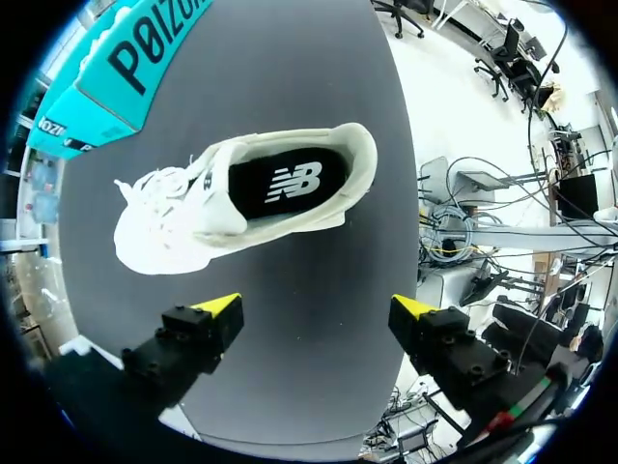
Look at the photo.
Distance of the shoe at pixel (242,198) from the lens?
~7.3 in
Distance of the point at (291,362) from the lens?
~9.0 in
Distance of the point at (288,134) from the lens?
~5.7 in
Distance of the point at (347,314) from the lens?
~9.4 in
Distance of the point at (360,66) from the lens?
~9.5 in
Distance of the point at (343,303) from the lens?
~9.4 in
